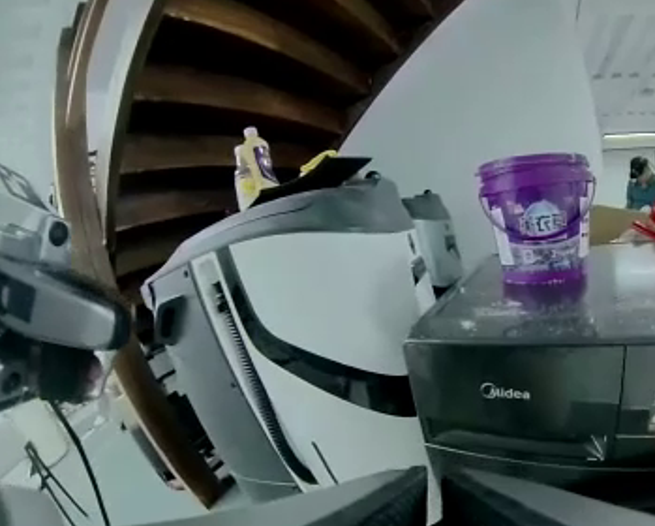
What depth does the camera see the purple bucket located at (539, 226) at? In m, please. 0.307 m or so.
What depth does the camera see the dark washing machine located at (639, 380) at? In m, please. 0.115 m or so.
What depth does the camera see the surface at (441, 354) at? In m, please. 0.247 m or so.
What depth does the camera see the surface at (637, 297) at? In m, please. 0.177 m or so.
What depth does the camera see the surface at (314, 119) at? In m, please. 1.641 m or so.
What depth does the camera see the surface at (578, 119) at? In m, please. 1.145 m or so.
